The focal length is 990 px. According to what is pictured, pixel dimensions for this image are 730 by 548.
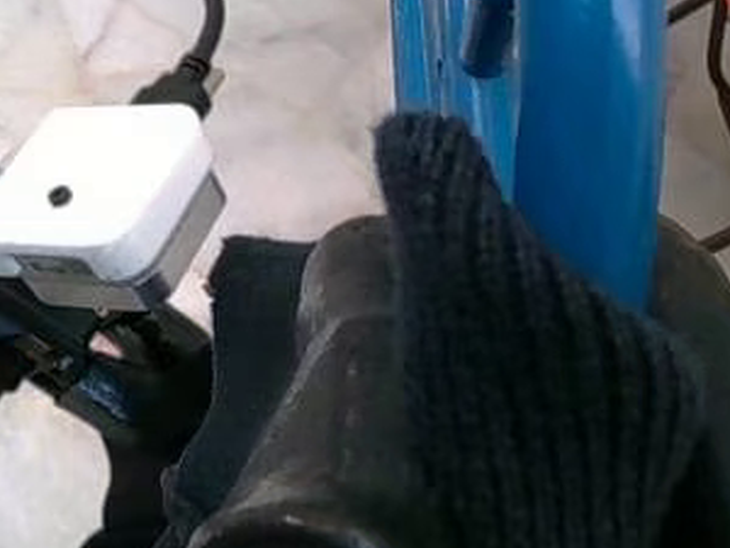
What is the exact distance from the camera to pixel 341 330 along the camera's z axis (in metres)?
0.069

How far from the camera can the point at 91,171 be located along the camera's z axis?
0.790 ft

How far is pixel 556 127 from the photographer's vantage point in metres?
0.064

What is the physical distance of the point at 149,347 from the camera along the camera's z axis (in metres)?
0.293

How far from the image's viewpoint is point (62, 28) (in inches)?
49.18

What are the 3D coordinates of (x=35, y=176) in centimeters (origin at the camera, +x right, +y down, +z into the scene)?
(-8.2, -2.5, 24.7)

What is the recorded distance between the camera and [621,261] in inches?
2.58

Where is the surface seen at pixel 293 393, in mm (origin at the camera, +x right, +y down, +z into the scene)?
(-5, 8, 68)

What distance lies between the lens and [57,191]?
0.798 feet

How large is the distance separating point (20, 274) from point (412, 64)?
0.136m

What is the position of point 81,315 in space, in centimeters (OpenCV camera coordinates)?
(-7.7, 1.1, 27.0)

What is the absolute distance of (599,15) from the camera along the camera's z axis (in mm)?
61

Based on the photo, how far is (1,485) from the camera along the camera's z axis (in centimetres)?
94.3
